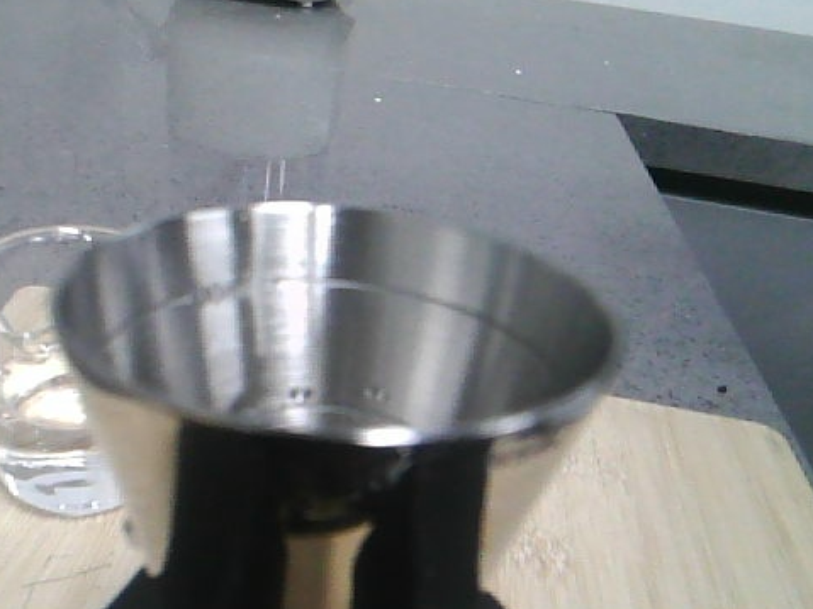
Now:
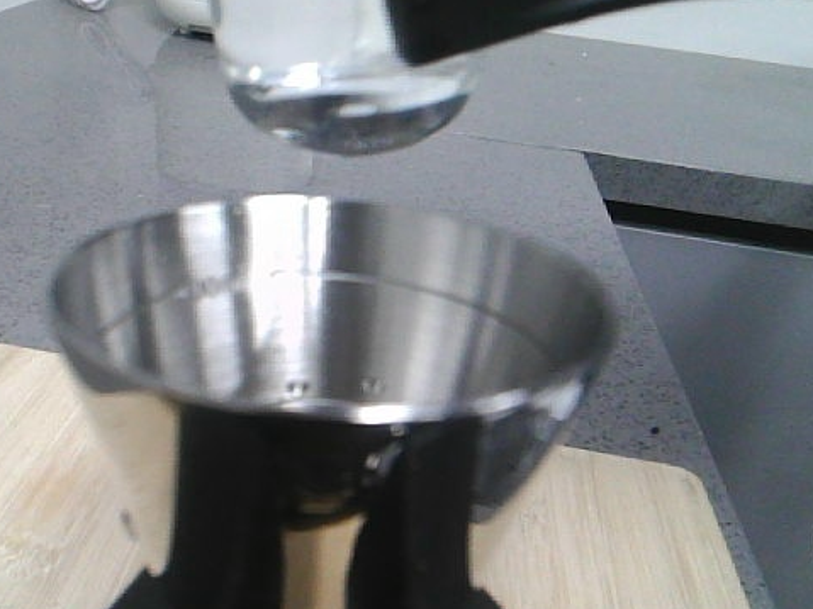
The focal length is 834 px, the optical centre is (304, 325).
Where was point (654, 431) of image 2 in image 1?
[721, 390]
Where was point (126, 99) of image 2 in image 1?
[144, 51]
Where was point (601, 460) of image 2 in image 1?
[678, 416]
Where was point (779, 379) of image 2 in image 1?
[808, 352]
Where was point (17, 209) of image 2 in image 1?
[38, 156]
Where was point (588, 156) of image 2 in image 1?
[622, 118]
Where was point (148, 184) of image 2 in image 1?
[172, 134]
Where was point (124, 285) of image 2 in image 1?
moved
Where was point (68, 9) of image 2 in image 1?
out of view
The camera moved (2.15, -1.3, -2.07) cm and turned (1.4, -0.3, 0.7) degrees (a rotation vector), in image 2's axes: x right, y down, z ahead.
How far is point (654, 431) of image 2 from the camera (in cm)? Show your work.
Same point in image 1: (721, 390)
Lens distortion: small
Corrected for the turn = (721, 390) rotated by (-1.4, 0.3, -0.7) degrees = (728, 406)
Disparity in x = 728 - 654 = 74 px
Pixels from centre = 728 - 304 = 424 px
Depth = (focal length × move right - pixels from centre × move ahead) / disparity = (834 × 2.15 - 424 × (-2.07)) / 74 = (1793.1 - (-877.68)) / 74 = 2670.78 / 74 = 36.1 cm
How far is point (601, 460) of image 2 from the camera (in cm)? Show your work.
Same point in image 1: (678, 416)
Lens distortion: small
Corrected for the turn = (678, 416) rotated by (-1.4, 0.3, -0.7) degrees = (686, 432)
Disparity in x = 686 - 601 = 85 px
Pixels from centre = 686 - 304 = 382 px
Depth = (focal length × move right - pixels from centre × move ahead) / disparity = (834 × 2.15 - 382 × (-2.07)) / 85 = (1793.1 - (-790.74)) / 85 = 2583.84 / 85 = 30.4 cm
